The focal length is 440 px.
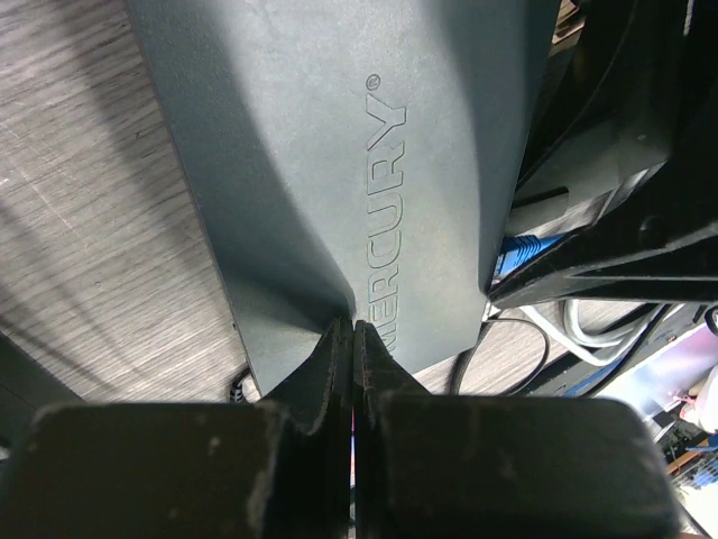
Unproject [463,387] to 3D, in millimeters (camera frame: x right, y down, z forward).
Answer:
(74, 82, 313)

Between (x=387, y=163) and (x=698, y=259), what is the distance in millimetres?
100

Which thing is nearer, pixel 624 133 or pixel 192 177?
pixel 192 177

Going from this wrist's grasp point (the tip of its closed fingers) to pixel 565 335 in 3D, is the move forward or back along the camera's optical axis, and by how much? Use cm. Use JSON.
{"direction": "forward", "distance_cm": 16.7}

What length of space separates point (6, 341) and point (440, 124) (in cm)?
13.7

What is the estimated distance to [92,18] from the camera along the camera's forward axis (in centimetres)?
9.0

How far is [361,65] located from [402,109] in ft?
0.053

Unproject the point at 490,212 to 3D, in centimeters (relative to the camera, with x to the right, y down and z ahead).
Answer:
(4.4, -2.0, 14.9)

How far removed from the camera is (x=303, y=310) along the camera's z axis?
5.42 inches

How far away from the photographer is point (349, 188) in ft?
0.379

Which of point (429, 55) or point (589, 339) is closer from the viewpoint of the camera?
point (429, 55)

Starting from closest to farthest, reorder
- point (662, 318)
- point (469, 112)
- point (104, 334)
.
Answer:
point (469, 112), point (104, 334), point (662, 318)

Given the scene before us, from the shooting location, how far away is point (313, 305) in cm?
13.9

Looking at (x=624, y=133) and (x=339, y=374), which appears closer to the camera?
(x=339, y=374)

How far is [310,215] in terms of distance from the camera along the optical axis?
0.116 metres

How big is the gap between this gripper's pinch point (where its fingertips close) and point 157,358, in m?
0.073

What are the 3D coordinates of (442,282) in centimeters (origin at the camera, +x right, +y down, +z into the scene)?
(3.0, 0.4, 16.1)

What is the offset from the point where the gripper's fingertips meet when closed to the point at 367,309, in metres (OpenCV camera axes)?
(0.006, -0.005, 0.002)

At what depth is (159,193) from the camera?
0.121 meters

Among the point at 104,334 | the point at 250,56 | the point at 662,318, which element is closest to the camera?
the point at 250,56

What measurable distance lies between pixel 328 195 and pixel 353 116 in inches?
0.84

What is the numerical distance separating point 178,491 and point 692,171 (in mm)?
115

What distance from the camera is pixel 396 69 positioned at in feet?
0.328

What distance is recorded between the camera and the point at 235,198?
10.3 centimetres

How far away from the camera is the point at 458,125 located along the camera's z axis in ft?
0.387

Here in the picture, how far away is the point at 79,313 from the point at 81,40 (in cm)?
7.9

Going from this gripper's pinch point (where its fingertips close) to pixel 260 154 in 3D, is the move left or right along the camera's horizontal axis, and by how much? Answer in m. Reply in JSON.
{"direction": "left", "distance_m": 0.019}
